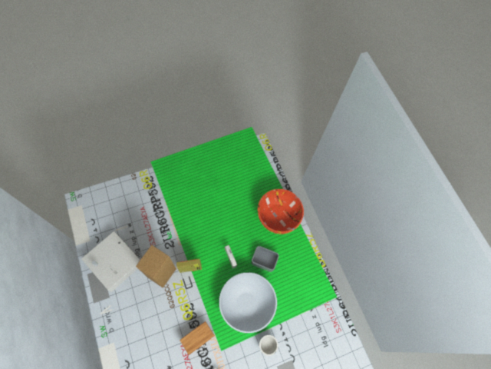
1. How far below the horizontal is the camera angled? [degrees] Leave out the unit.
67
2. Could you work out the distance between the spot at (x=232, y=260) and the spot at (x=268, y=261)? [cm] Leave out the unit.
10.9
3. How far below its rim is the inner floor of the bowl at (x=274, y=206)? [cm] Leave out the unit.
5.3
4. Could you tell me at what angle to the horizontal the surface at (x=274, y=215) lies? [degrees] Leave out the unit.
0
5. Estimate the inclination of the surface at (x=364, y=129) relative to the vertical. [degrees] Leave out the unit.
0
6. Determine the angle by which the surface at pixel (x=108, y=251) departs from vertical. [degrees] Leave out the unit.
90
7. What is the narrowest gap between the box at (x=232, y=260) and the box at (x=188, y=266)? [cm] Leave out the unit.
7.7
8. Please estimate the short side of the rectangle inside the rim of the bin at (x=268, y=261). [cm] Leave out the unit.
4.6
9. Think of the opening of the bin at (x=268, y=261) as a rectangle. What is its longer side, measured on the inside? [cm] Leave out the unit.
6.2
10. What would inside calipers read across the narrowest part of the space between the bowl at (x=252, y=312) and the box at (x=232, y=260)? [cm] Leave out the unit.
3.4
